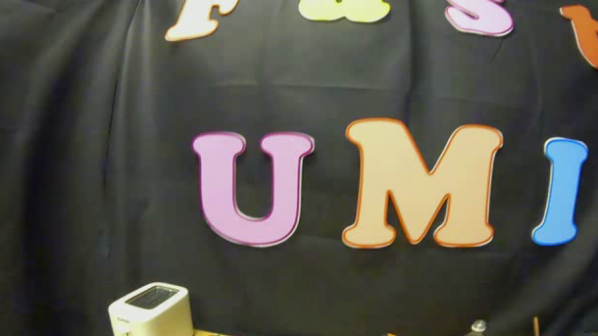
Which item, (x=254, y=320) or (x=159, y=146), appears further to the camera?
(x=159, y=146)

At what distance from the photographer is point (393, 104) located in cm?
67.7

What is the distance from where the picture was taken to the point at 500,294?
589 mm

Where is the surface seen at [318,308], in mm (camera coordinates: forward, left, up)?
(687, -46, -383)

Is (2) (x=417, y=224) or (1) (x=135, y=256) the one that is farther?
(1) (x=135, y=256)

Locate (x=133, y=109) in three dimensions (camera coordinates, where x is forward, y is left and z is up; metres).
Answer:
(0.865, 0.509, 0.220)

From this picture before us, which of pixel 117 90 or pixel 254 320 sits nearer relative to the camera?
pixel 254 320

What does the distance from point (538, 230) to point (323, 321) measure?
1.937 ft

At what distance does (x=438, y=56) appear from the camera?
0.656m

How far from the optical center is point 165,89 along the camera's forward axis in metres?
0.845

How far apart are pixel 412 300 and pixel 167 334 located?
1.933 ft

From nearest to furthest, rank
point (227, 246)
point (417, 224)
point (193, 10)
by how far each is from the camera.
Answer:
point (417, 224) → point (227, 246) → point (193, 10)

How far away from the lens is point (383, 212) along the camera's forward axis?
65.3 centimetres

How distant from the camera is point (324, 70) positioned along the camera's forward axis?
73.2 cm

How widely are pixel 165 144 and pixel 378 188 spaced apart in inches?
22.91

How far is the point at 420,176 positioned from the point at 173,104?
0.686m

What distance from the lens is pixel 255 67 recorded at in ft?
2.565

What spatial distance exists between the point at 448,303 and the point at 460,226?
0.214 meters

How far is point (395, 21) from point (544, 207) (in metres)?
0.641

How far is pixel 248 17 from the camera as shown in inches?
32.06

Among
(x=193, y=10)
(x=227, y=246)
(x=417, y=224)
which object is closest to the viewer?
(x=417, y=224)

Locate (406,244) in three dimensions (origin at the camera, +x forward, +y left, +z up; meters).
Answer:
(0.649, -0.240, -0.189)

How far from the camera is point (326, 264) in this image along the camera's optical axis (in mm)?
689
